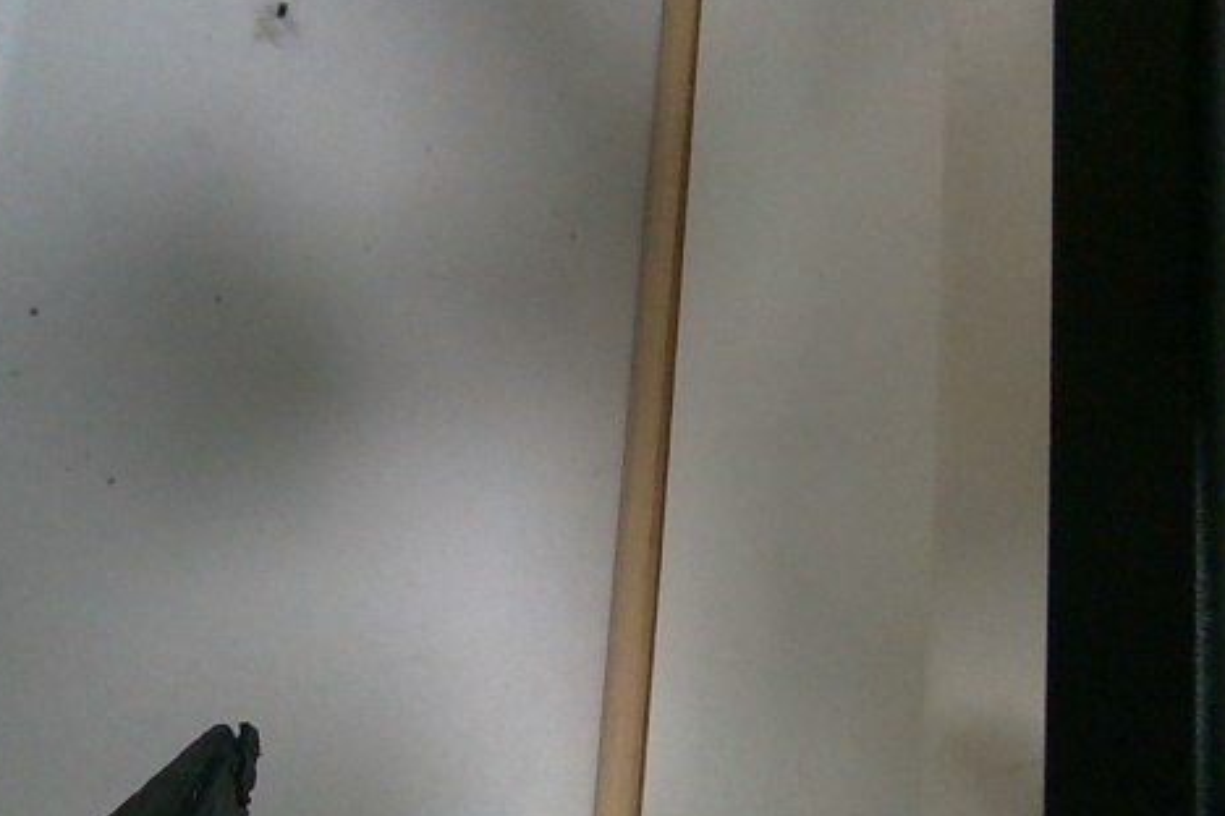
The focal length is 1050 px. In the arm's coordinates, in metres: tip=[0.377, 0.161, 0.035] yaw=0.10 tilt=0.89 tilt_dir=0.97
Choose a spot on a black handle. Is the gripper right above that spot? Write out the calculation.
Black handle: pixel (1202, 490)
Going straight down, the gripper lands at: (154, 662)
Gap right in the picture ≈ 0.019 m
Gap up in the picture ≈ 0.022 m
Picture right, in the arm's axes = (cos(yaw), sin(yaw)) = (cos(0.10), sin(0.10)) = (0.995, 0.100)
Picture up, in the arm's axes = (-sin(yaw), cos(yaw)) = (-0.100, 0.995)
Move = gap right × picture right + gap up × picture up = 0.019 × (0.995, 0.100) + 0.022 × (-0.100, 0.995) = (0.017, 0.024) m
New position = tip + move = (0.377, 0.161) + (0.017, 0.024) = (0.394, 0.185) m
Distance to move = √(0.017² + 0.024²) = 0.029 m
Lined up (within 0.02 m)? 0.029 ≥ 0.02, so no
